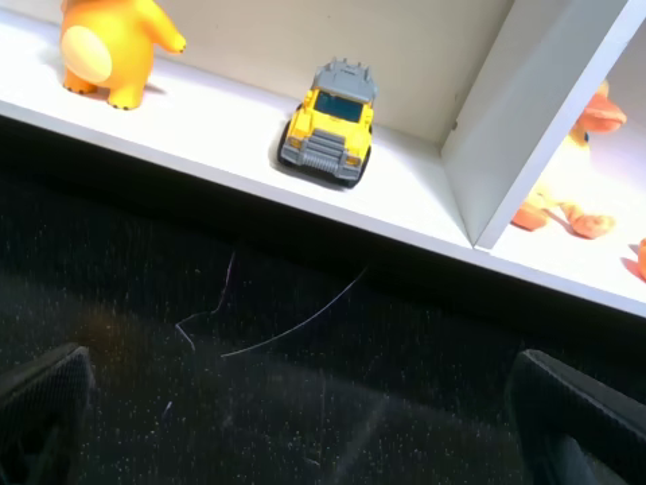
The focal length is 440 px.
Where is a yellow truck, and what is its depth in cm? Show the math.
Position in the image: (326, 142)
Edges: (298, 107), (370, 131)
Size in pixels = sqrt((370 - 298)^2 + (131 - 107)^2) = 76 px
Actual size: about 5.2 cm
Distance from the camera = focal length * actual size / size in pixels = 440 * 5.2 / 76 = 30.1 cm
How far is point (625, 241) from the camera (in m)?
0.37
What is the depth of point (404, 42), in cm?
40.4
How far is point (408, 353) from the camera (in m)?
0.33
